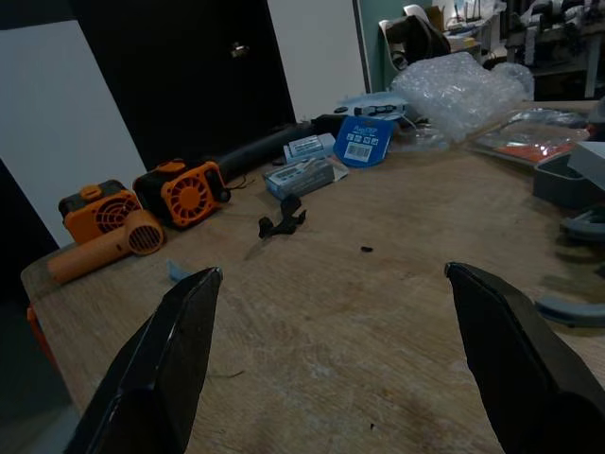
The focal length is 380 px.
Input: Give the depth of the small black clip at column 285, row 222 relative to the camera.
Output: Around 41.7 cm.
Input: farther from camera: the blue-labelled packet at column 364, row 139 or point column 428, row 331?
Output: The blue-labelled packet at column 364, row 139.
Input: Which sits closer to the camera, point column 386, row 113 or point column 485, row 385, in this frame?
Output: Point column 485, row 385.
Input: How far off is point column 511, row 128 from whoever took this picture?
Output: Around 47.2 cm.
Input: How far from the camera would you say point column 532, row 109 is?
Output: Around 50.1 cm.
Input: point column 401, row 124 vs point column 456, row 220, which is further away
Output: Point column 401, row 124.
